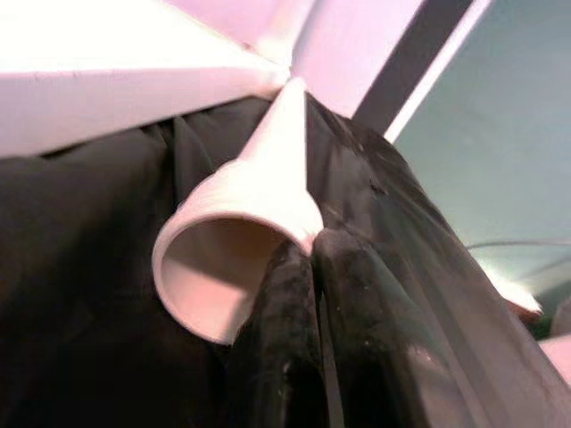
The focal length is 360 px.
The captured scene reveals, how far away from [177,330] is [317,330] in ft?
0.181

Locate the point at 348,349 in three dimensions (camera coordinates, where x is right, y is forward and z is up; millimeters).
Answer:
(10, 59, -23)

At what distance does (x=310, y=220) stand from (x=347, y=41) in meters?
0.553

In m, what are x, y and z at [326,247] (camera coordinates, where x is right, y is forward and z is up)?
(0.009, 0.082, -0.009)

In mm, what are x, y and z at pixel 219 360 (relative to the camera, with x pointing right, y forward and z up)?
(-19, 104, -43)

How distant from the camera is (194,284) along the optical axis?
11.1 cm

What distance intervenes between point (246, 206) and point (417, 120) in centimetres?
63.1

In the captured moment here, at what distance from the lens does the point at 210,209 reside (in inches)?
3.59

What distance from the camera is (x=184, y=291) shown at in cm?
10.8

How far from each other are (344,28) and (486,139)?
33.7cm

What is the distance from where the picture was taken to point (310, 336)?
62 millimetres

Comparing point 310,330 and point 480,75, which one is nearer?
point 310,330

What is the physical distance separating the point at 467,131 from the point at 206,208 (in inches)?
27.11

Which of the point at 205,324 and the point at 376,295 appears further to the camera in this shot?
the point at 205,324

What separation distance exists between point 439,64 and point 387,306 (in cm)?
64.6

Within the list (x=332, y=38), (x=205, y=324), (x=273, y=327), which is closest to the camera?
(x=273, y=327)

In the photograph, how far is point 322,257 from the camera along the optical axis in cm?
8.1

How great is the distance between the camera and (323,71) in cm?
59.3

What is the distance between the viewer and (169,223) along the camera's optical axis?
92mm

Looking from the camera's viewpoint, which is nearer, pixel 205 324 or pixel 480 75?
pixel 205 324

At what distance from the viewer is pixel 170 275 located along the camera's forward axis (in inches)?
4.11

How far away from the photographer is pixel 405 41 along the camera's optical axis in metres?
0.585

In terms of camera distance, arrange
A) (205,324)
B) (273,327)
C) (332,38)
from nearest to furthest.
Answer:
(273,327), (205,324), (332,38)
